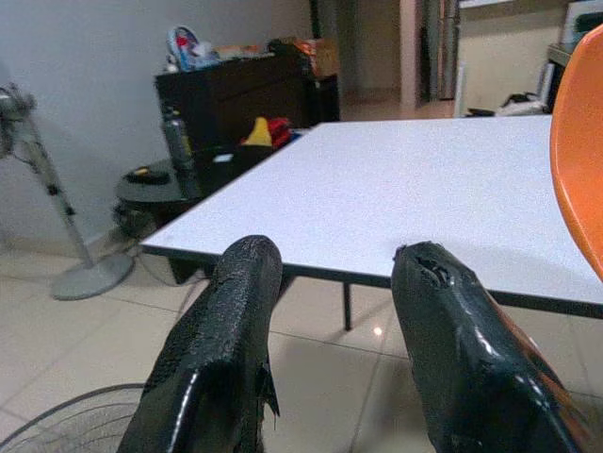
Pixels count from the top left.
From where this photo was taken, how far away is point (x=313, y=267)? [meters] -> 0.397 meters.
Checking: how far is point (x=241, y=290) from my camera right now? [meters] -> 0.071 meters.
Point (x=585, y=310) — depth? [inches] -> 11.9 inches.
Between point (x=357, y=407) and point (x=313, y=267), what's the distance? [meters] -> 0.697 meters.
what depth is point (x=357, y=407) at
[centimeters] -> 94.9 centimeters.
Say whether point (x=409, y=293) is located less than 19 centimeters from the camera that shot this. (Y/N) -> Y.
